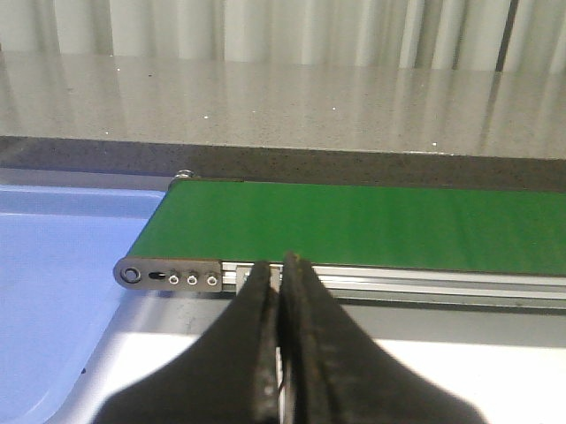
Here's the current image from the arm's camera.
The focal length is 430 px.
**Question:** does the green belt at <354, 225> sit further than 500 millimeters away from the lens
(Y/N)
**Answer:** N

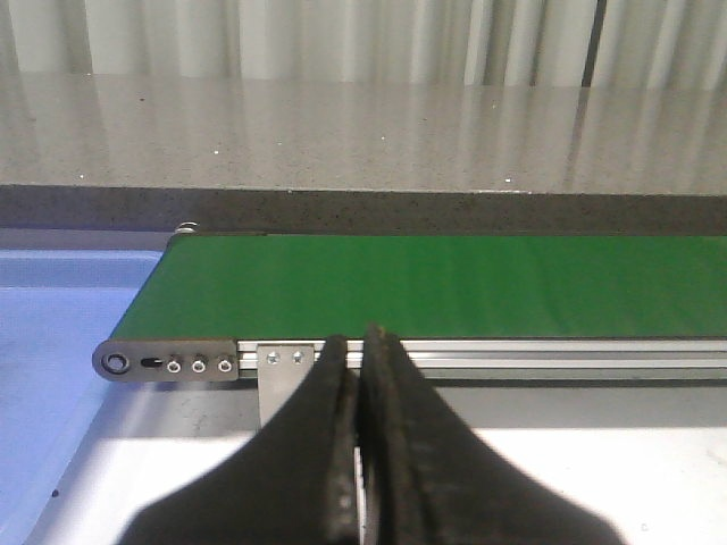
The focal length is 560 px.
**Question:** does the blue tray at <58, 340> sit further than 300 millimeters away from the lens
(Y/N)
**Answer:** Y

